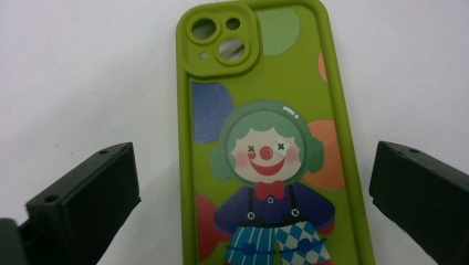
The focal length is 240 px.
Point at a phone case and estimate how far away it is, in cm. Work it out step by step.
Location: (272, 207)
Endpoints: (180, 136), (350, 131)
Size in pixels = √((350 − 180)² + (136 − 131)²) = 170 px
Real size ≈ 7.8 cm
Depth = focal length × real size / size in pixels = 240 × 7.8 / 170 = 11.0 cm
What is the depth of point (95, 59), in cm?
13.8
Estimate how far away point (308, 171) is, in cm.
10.7
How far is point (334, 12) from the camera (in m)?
0.133
